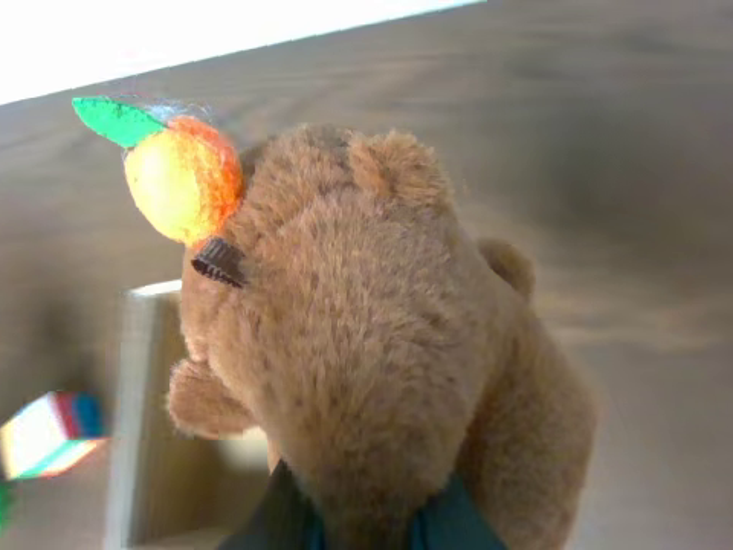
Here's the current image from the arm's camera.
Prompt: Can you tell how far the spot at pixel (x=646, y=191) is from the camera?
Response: 39.5 cm.

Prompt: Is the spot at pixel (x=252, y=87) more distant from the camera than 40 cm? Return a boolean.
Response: True

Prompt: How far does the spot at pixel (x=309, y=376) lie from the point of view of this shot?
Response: 7.1 cm.

